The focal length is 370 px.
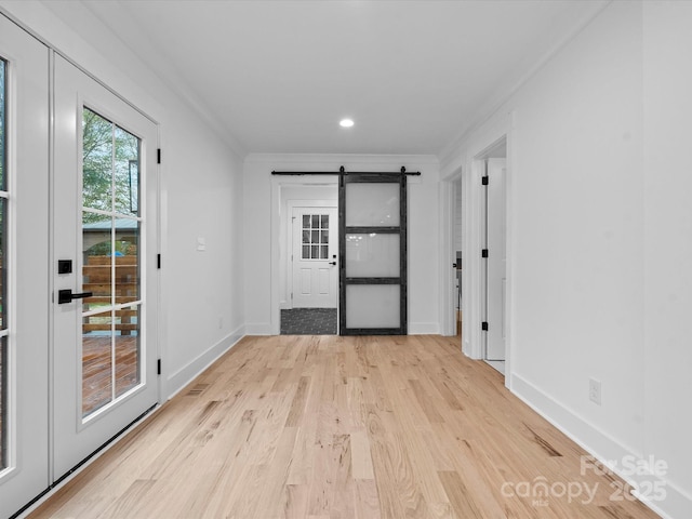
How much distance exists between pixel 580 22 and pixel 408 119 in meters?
1.77

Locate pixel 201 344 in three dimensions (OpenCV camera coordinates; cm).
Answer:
(-133, 78, 343)

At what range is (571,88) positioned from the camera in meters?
2.20

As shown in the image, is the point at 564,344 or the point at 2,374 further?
the point at 564,344

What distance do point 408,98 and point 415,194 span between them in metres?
1.96

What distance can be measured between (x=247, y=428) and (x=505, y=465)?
1.45 m

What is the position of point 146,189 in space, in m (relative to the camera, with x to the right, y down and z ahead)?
(-1.32, -0.46, 2.47)

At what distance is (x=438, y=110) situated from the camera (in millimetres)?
3471

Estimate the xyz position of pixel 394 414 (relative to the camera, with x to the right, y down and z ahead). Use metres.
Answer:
(0.32, 1.03, 2.46)

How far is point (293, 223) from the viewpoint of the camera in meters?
7.69

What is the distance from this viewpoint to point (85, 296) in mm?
1834

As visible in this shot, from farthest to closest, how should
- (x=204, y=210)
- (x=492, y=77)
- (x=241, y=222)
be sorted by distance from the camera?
(x=241, y=222)
(x=204, y=210)
(x=492, y=77)

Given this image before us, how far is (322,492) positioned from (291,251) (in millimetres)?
6293

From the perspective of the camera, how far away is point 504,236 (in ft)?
12.2

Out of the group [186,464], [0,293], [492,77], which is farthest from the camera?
[492,77]

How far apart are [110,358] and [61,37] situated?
163 centimetres

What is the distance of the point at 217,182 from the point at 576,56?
323cm

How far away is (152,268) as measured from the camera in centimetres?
254

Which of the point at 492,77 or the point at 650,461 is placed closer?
the point at 650,461

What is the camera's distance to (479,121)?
356 cm

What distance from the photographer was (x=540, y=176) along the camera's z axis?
252cm

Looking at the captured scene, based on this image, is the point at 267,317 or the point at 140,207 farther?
the point at 267,317

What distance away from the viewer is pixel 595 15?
77.4 inches
